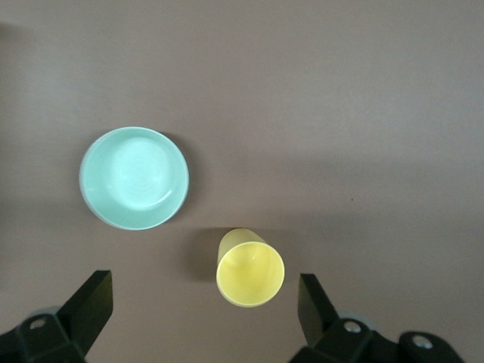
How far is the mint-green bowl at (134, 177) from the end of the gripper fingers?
10.4 inches in a straight line.
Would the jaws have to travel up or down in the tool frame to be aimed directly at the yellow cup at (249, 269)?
The gripper should go down.
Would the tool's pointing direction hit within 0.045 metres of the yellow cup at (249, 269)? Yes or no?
No
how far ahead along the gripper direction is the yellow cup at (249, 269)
9.7 inches.
